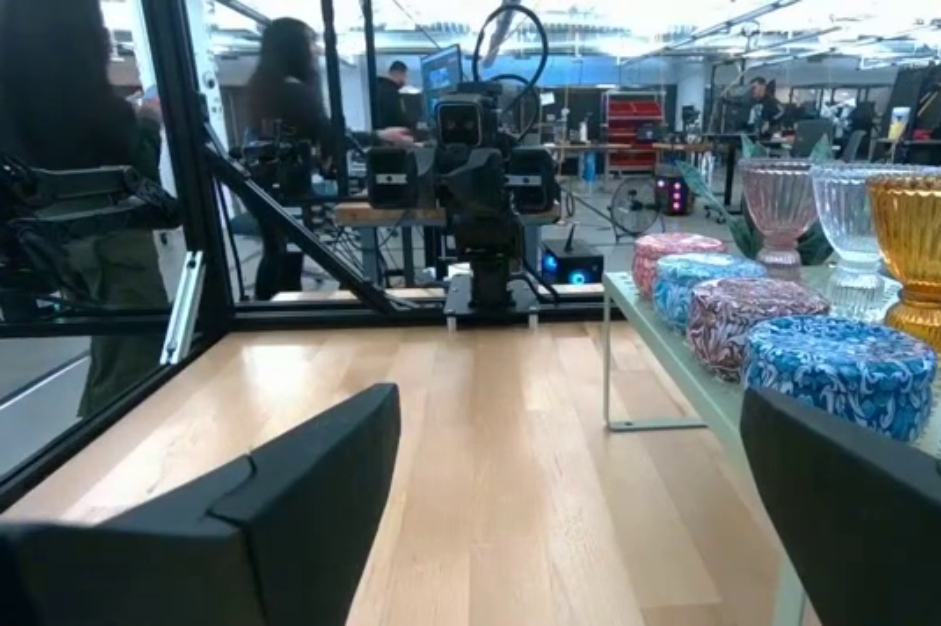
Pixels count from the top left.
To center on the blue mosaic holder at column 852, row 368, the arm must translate right.
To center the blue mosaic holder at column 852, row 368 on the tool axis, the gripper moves 9.4 cm to the right and 2.4 cm down.
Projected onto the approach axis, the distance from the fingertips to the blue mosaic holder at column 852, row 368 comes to 6.8 cm.
